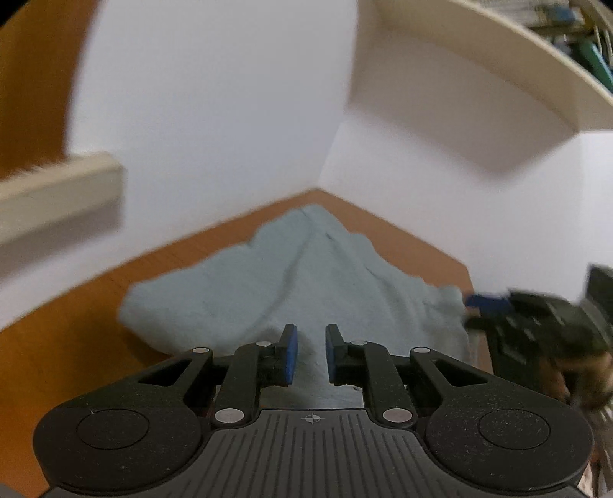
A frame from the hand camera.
Q: Depth of the point at (74, 184) from the viewer, in inches?
A: 4.9 inches.
Q: Depth of the point at (240, 137) from the viewer, in inches?
A: 12.6 inches.
Q: Depth of the point at (115, 250) from the viewer, in inches?
A: 8.8 inches.
Q: Depth of the point at (443, 425) from the viewer, in inches?
A: 2.0 inches.
